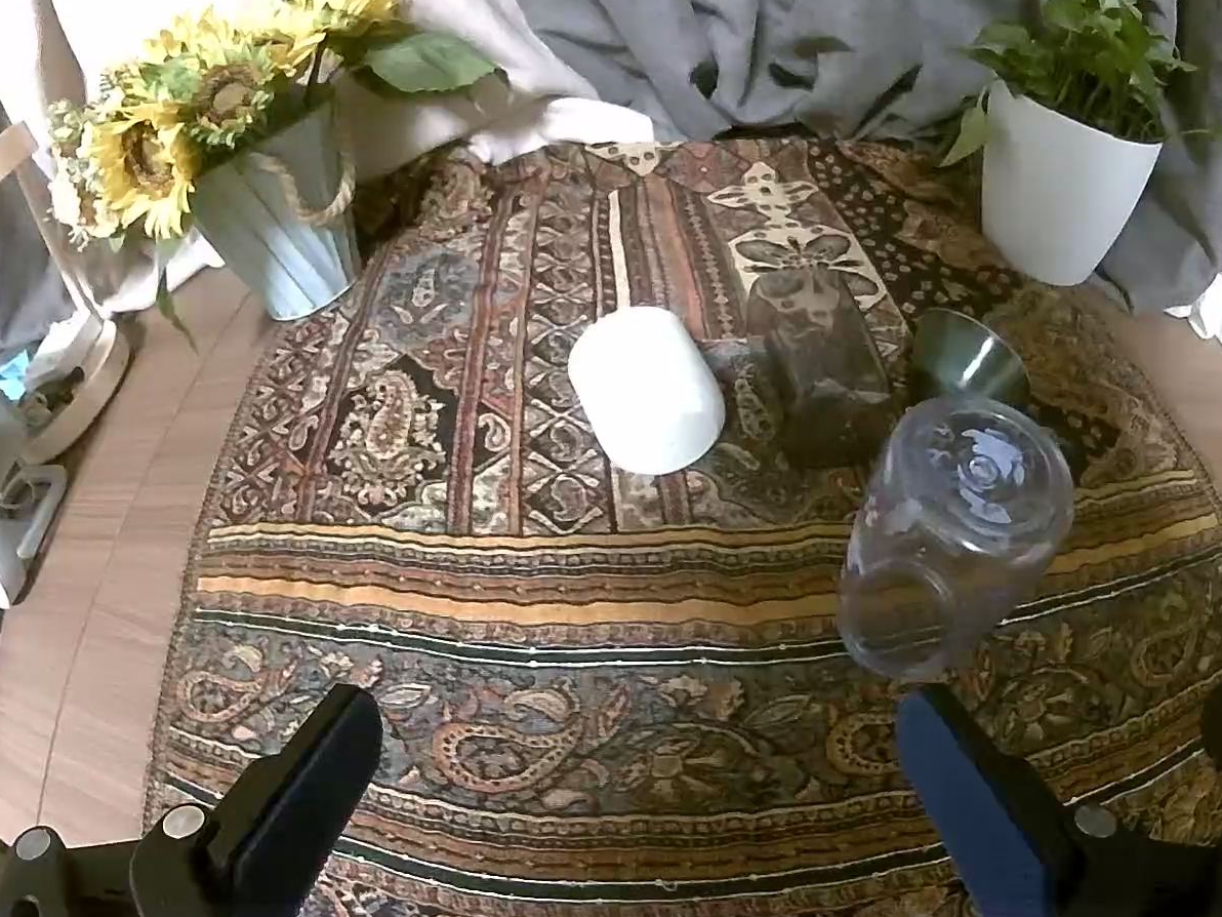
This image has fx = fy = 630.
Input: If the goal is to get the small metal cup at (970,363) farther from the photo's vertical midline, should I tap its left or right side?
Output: left
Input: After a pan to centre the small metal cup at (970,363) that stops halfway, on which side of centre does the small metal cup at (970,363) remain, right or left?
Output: right
